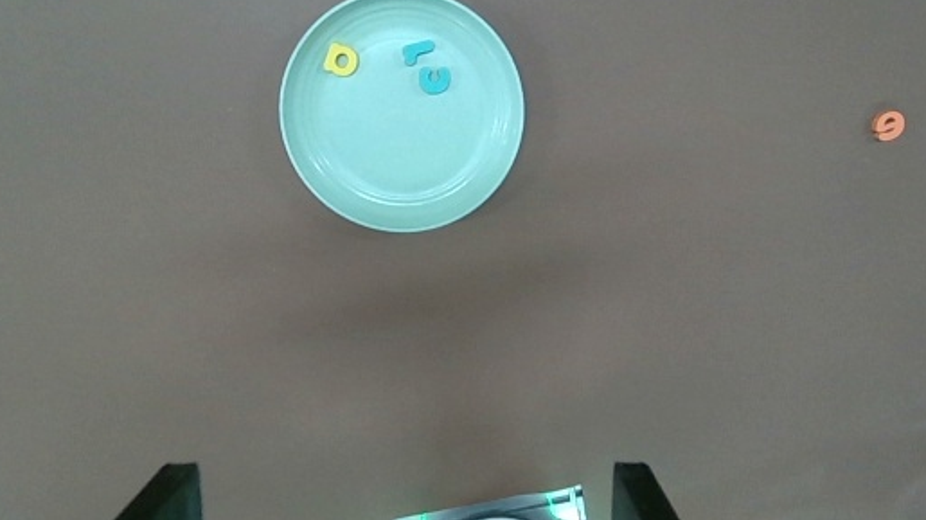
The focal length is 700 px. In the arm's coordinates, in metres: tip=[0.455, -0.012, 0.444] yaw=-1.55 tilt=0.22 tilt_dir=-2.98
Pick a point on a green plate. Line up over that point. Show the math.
Green plate: at (401, 143)
Where the gripper would land: (422, 128)
Offset right in the picture ≈ -0.018 m
Offset up in the picture ≈ -0.013 m
Picture right, in the arm's axes = (cos(yaw), sin(yaw)) = (cos(-1.55), sin(-1.55)) = (0.021, -1.000)
Picture up, in the arm's axes = (-sin(yaw), cos(yaw)) = (1.000, 0.021)
Move = offset right * picture right + offset up * picture up = -0.018 * (0.021, -1.000) + (-0.013) * (1.000, 0.021) = (-0.013, 0.018) m
Target = tip + move = (0.455, -0.012) + (-0.013, 0.018) = (0.442, 0.006) m
Length of the move = sqrt((-0.013)^2 + 0.018^2) = 0.022 m
Lined up to begin with (within 0.02 m)? 0.022 >= 0.02, so no
